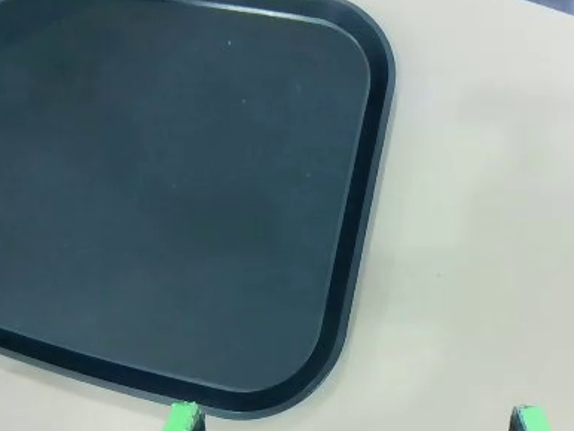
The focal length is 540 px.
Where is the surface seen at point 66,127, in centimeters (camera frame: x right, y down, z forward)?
(-14.9, -6.0, 33.7)

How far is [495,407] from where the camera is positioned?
11.38 inches

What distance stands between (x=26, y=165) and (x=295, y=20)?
0.668 ft

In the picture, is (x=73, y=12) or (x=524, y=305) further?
(x=73, y=12)

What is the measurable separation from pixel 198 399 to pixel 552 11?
0.357 m

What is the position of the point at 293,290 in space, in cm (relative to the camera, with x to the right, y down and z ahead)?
(0.3, 4.3, 30.6)

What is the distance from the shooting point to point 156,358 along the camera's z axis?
302 mm

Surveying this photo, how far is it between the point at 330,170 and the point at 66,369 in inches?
7.79

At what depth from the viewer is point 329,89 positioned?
13.06 inches

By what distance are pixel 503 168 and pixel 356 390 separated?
0.543ft

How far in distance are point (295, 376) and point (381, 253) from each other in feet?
0.289

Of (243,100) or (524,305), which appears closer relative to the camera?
(524,305)

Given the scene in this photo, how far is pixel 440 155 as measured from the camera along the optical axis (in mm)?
323

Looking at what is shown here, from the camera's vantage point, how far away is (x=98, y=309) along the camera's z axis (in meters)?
0.310

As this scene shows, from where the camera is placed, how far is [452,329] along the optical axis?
11.84 inches

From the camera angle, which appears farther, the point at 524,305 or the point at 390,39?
the point at 390,39

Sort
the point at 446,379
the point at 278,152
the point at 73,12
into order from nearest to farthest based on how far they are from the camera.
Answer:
the point at 446,379
the point at 278,152
the point at 73,12

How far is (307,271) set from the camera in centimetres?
30.8

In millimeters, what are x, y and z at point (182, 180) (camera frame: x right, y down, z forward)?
(-64, -22, 324)

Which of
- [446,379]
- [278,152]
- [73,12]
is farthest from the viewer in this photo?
[73,12]

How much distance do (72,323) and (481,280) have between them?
251 mm

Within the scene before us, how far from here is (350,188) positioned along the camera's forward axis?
317 mm

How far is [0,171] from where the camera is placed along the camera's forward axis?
33.4cm
